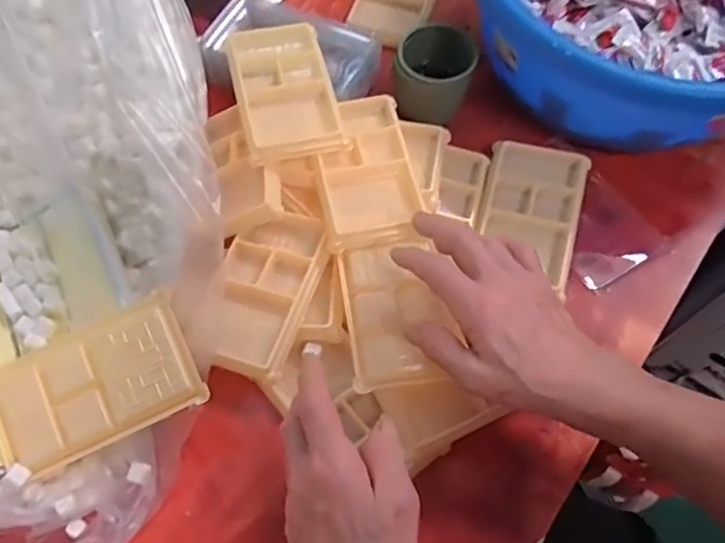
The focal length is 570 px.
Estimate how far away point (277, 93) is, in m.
0.46
